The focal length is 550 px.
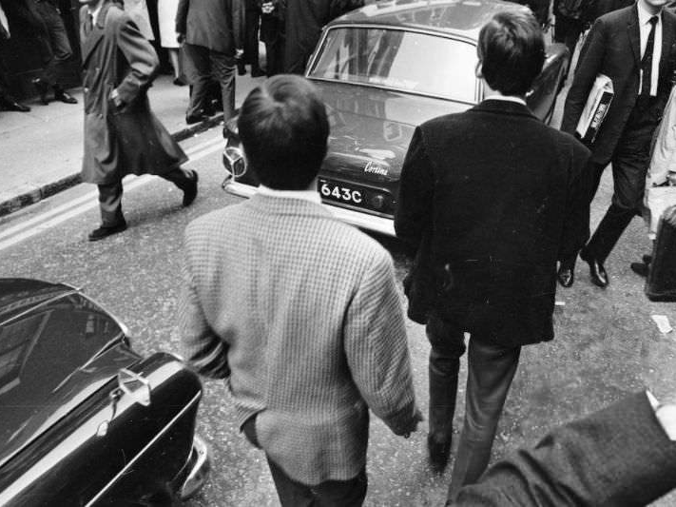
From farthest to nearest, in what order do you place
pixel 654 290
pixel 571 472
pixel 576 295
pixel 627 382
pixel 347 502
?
pixel 576 295
pixel 627 382
pixel 347 502
pixel 654 290
pixel 571 472

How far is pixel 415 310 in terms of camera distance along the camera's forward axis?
7.13 ft

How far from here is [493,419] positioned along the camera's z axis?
218cm

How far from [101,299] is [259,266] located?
288cm

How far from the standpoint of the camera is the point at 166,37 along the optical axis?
8543mm

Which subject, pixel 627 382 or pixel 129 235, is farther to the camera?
pixel 129 235

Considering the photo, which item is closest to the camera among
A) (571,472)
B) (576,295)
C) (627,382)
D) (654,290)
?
(571,472)

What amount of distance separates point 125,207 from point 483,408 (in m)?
4.14

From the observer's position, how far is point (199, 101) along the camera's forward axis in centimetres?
726

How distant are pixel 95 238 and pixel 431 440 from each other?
3.38m

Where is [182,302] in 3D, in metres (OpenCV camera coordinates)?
(-0.45, 0.14, 1.58)

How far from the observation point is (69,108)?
7.76 meters

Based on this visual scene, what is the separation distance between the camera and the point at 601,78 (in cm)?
350

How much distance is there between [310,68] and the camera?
16.5 feet

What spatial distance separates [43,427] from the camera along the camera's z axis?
5.40 ft

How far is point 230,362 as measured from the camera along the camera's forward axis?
1632mm

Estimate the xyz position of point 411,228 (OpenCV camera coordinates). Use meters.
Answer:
(0.28, -0.09, 2.08)

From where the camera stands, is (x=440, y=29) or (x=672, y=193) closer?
(x=672, y=193)

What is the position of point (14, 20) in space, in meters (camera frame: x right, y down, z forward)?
(-4.48, -3.23, 7.68)

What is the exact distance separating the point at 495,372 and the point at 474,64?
9.90 feet

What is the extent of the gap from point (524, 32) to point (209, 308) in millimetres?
1329

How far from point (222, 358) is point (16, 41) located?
8028 mm

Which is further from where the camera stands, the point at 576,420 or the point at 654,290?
the point at 654,290
